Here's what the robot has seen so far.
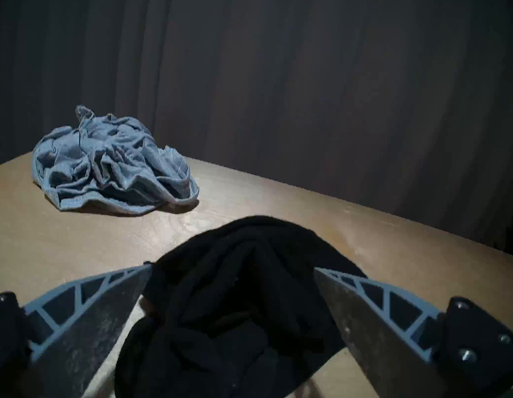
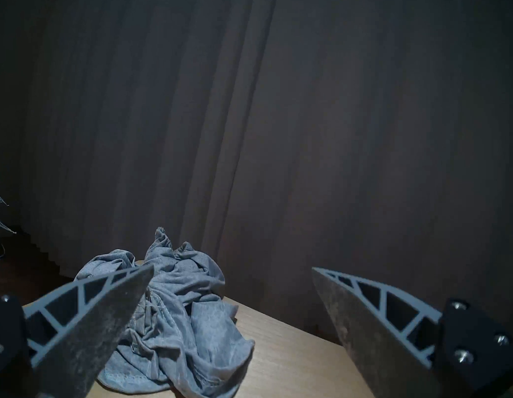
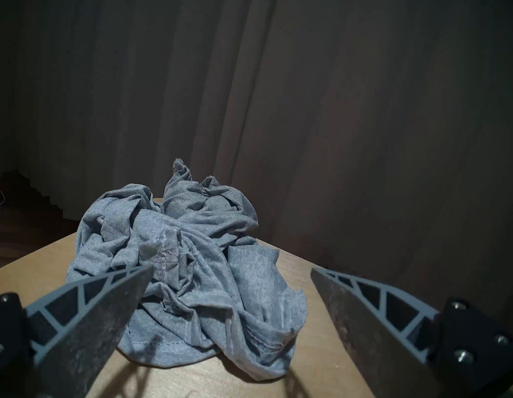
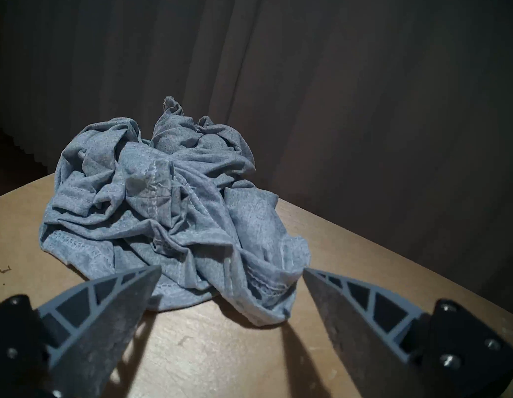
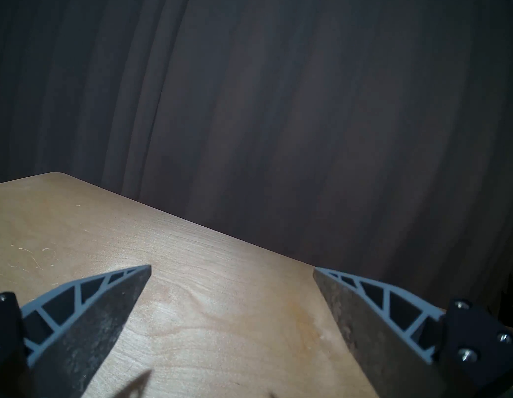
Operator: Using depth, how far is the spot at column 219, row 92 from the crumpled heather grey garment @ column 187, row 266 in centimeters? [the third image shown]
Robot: 75.2 centimeters
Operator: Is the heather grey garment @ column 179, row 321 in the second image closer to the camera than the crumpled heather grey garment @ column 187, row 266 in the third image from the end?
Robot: no
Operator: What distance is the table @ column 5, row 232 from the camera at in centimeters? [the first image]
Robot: 16.1 centimeters
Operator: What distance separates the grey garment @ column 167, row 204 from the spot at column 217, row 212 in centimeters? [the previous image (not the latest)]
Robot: 3.6 centimeters
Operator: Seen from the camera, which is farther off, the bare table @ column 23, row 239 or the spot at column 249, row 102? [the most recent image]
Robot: the spot at column 249, row 102
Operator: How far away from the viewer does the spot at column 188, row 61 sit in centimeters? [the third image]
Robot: 81.2 centimeters
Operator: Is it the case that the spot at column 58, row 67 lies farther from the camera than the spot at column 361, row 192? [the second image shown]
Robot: yes
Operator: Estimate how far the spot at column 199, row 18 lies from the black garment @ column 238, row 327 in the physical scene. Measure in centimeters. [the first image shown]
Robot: 94.9 centimeters
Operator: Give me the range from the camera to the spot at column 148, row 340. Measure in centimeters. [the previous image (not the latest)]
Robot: 10.8 centimeters
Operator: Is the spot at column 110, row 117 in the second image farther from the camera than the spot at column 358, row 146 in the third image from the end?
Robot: yes
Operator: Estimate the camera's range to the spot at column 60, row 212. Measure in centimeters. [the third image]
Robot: 133.2 centimeters
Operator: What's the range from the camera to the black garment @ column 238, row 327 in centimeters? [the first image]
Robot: 13.9 centimeters
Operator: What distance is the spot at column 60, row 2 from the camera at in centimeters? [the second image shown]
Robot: 125.6 centimeters
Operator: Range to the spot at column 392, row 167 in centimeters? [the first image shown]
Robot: 91.0 centimeters
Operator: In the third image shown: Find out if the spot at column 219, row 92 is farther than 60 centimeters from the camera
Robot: yes
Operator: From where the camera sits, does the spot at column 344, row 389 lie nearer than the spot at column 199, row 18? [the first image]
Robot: yes
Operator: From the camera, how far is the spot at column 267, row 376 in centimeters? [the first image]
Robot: 12.9 centimeters
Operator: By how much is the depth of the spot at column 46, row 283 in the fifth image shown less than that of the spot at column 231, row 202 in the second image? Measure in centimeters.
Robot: 71.0 centimeters
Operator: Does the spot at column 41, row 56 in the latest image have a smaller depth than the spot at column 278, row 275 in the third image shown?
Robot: no
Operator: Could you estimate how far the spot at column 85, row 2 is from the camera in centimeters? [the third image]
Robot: 87.2 centimeters
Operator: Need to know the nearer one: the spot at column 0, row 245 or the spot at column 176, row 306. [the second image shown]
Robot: the spot at column 176, row 306
